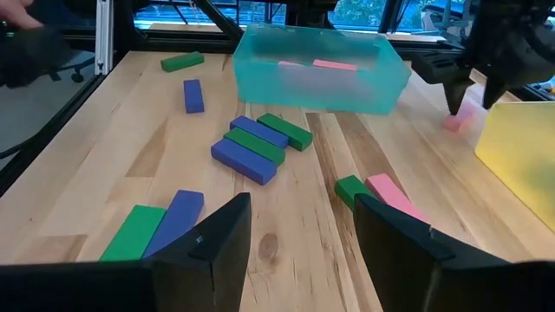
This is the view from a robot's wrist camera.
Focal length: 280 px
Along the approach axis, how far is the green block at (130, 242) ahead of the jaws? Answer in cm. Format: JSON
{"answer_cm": 8.8}
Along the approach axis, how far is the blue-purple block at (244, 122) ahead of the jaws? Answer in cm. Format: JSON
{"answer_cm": 25.5}
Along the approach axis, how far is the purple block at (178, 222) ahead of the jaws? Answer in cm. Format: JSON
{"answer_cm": 10.8}
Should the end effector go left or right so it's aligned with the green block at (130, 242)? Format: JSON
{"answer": "left"}
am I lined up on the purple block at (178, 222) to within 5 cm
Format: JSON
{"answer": false}
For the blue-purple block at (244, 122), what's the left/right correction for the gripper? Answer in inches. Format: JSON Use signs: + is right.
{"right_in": -2.4}
